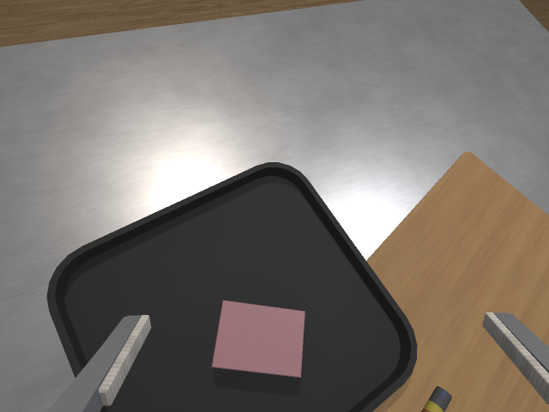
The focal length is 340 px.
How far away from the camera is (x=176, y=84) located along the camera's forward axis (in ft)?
1.35

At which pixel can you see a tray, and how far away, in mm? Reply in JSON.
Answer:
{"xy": [243, 260], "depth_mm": 328}

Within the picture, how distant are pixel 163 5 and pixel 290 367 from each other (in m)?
1.94

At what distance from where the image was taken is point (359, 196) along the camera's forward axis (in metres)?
0.38

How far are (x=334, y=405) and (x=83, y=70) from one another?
0.44 metres

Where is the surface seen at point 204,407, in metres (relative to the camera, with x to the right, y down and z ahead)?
(-0.056, 0.163, 0.273)

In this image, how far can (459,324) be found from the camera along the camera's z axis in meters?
0.34

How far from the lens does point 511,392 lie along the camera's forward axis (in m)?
0.32

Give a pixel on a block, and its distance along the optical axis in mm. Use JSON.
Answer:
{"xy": [259, 339], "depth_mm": 274}

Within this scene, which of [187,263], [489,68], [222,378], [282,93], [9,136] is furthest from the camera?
[489,68]

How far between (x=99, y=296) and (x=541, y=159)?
0.55 meters

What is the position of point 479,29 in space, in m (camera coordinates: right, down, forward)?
(0.335, -0.288, 0.552)

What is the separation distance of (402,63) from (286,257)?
34.8 cm

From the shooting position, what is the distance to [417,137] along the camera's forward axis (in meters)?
0.43

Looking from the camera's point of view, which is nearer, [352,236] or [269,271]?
[269,271]

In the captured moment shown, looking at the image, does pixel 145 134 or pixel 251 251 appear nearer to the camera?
pixel 251 251

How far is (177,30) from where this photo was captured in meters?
0.45

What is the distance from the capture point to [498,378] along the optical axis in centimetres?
32.2

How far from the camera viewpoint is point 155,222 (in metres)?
0.32
